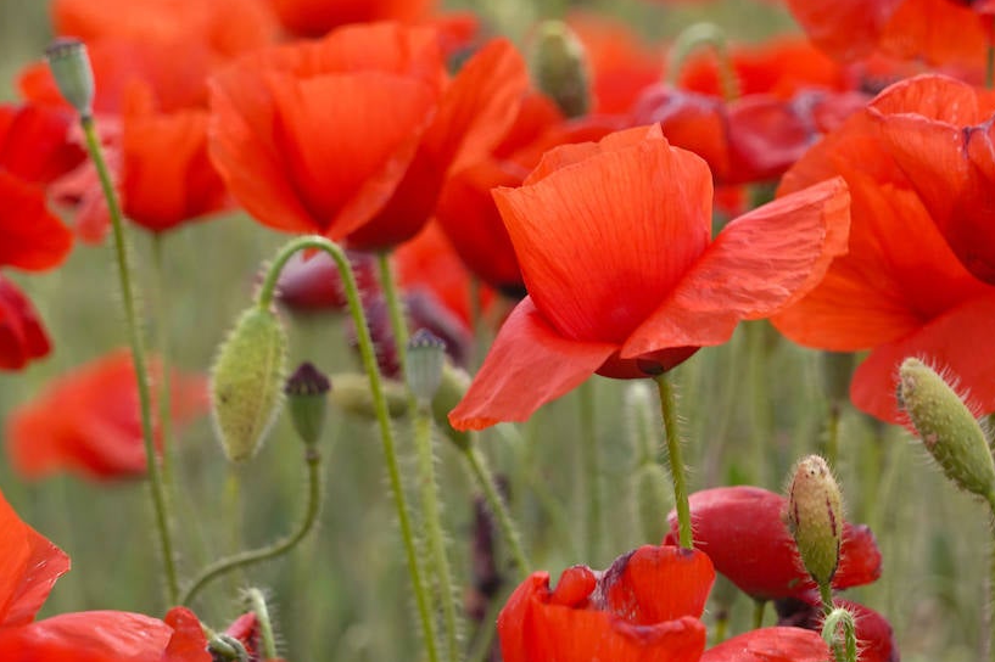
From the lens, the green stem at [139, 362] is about 45.7 cm away.
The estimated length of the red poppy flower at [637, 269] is 6.0 cm.
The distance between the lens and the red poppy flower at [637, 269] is 38.1 cm.
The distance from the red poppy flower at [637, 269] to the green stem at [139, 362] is 11.4 cm.
